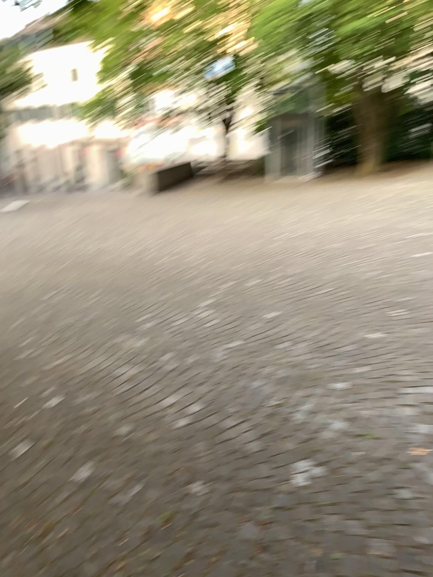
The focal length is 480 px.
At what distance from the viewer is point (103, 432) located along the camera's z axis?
2.94 metres

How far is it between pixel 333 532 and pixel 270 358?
172 cm

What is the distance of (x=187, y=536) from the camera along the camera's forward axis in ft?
6.91

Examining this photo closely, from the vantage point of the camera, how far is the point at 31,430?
10.0 feet

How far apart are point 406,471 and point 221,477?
906 millimetres

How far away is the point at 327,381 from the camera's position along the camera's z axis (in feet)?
10.6

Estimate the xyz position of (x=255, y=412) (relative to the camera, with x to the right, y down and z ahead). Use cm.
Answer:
(23, 78, 297)

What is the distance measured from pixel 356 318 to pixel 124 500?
2688 mm

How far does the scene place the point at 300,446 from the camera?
2600mm

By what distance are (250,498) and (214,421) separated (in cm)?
69

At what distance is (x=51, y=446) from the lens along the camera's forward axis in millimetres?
2871

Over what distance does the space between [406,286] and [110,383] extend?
3.16m

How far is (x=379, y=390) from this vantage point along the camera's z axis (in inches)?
120

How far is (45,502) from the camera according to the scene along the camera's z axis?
7.97ft

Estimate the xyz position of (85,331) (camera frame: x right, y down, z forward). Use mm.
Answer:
(-1270, 430, 4633)

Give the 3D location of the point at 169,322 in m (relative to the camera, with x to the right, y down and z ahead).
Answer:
(-0.47, 0.35, 4.70)

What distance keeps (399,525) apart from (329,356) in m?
1.64

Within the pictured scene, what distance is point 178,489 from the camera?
239cm
